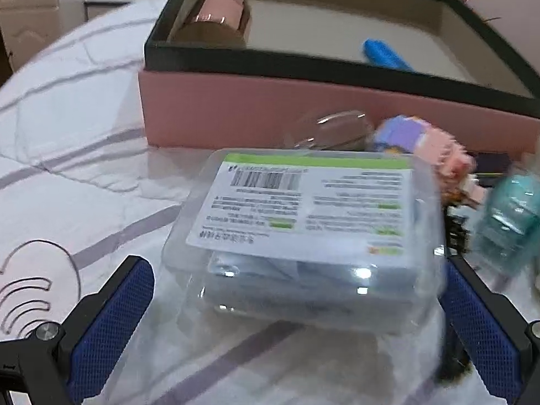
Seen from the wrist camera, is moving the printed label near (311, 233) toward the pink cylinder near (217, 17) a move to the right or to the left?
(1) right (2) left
2
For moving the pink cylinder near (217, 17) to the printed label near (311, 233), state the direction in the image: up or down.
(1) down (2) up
1
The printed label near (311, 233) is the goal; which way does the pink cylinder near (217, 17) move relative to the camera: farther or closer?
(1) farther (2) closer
2
